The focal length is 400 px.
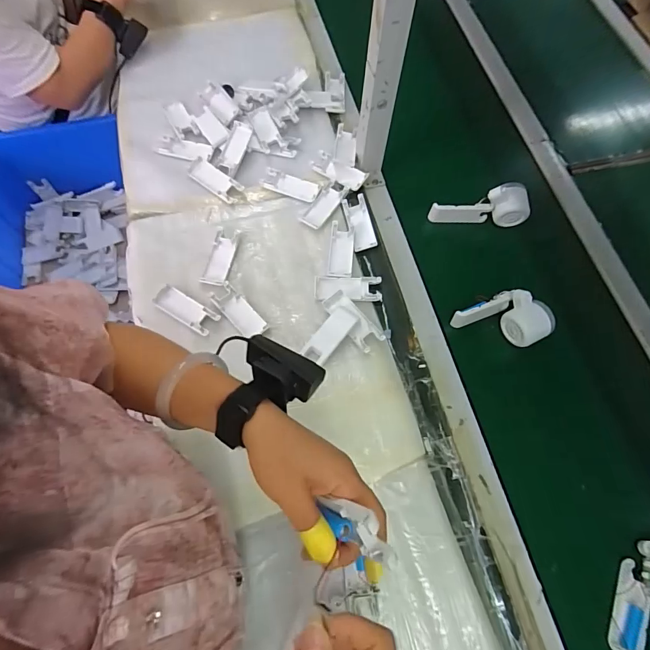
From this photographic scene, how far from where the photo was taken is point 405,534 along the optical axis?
521 millimetres

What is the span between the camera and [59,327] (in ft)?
0.854

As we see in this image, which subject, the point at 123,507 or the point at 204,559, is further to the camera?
the point at 204,559

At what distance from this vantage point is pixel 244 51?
0.849 m

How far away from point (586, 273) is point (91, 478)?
33.66 inches

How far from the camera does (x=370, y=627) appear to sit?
0.254m

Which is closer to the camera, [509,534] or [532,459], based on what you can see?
[509,534]

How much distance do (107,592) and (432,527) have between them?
0.413 m

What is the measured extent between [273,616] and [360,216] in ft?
1.973

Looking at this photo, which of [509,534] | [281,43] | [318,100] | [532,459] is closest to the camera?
[509,534]

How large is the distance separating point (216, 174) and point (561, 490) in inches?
29.19

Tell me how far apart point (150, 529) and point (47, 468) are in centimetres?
7.2

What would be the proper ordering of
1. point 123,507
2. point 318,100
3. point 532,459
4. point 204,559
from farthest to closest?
point 318,100, point 532,459, point 204,559, point 123,507

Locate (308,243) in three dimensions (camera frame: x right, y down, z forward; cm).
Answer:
(-2.7, -13.6, 66.6)

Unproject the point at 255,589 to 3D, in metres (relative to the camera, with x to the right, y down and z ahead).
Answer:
(-0.086, 0.329, 0.498)

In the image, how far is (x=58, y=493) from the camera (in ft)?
0.715

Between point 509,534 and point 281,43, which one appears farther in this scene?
point 281,43

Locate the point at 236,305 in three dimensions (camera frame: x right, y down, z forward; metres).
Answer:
(-0.138, -0.031, 0.622)

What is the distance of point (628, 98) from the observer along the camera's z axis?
1004mm

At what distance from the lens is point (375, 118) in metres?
0.633

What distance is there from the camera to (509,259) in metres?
0.800

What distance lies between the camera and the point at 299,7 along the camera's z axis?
2.901ft

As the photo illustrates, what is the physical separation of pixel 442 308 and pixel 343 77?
1.668 ft
